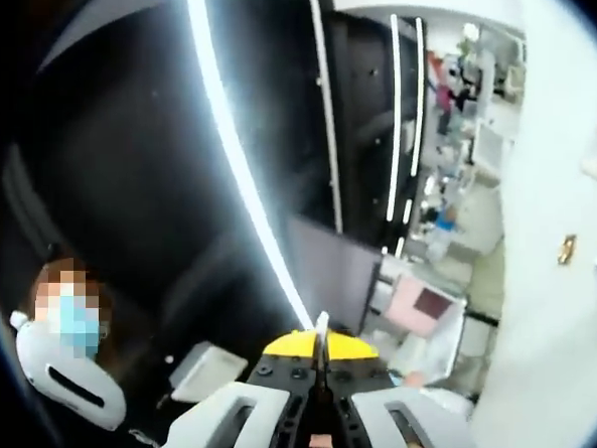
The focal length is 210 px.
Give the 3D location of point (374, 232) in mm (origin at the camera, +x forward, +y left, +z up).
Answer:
(5205, -1915, -197)

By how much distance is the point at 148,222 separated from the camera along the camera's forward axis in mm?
1686

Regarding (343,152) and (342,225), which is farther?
(342,225)

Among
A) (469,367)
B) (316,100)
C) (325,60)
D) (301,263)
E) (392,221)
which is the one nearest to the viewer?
(301,263)

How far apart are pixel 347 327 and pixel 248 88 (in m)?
2.388

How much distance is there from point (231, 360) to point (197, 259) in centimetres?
141.5

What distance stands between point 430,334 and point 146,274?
7.745 ft

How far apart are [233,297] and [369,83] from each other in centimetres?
427.4

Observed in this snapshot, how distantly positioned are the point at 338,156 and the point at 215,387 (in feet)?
12.864

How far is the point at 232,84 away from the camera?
1802mm

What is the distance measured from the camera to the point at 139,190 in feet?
5.020

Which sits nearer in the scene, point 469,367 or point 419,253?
point 469,367

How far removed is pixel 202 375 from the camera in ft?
6.373

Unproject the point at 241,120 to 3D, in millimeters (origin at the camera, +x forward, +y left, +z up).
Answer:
(2081, 644, 1127)

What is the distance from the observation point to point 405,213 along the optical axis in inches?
212.29

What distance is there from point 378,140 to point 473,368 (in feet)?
14.040

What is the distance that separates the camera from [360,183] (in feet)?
13.357

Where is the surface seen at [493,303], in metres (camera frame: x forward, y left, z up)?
(1.508, -2.157, -0.871)

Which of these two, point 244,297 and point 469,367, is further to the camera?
point 244,297

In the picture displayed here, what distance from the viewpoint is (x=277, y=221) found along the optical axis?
116.00 inches

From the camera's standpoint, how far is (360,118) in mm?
3376

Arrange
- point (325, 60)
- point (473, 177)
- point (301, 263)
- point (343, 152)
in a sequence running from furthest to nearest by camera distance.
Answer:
point (343, 152) → point (325, 60) → point (473, 177) → point (301, 263)

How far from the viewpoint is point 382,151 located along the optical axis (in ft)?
14.100
